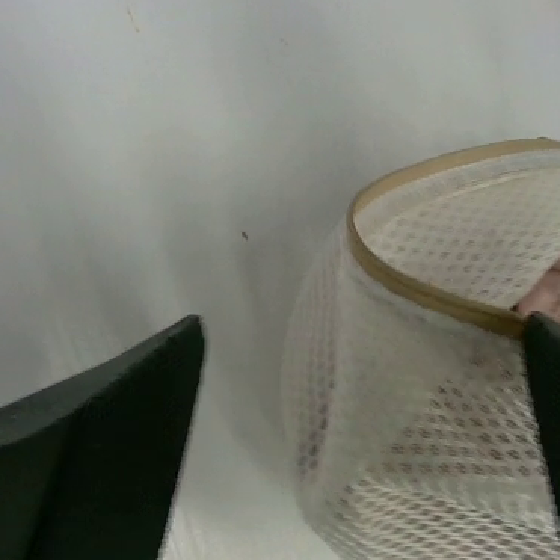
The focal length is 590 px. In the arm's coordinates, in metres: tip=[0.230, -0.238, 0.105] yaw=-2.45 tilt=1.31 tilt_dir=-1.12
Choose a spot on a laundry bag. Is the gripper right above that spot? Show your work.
Laundry bag: at (421, 473)
Going straight down, the gripper lands at: (187, 370)
Gap right in the image ≈ 0.023 m
Gap up in the image ≈ -0.036 m
Image right, in the arm's axes = (cos(yaw), sin(yaw)) = (cos(-2.45), sin(-2.45)) = (-0.770, -0.638)
Image up, in the arm's axes = (-sin(yaw), cos(yaw)) = (0.638, -0.770)
Move = gap right × image right + gap up × image up = 0.023 × (-0.770, -0.638) + (-0.036) × (0.638, -0.770) = (-0.041, 0.013) m
Target = tip + move = (0.230, -0.238) + (-0.041, 0.013) = (0.189, -0.225) m
Distance to move = √((-0.041)² + 0.013²) = 0.043 m
Lined up (within 0.02 m)? 0.043 ≥ 0.02, so no
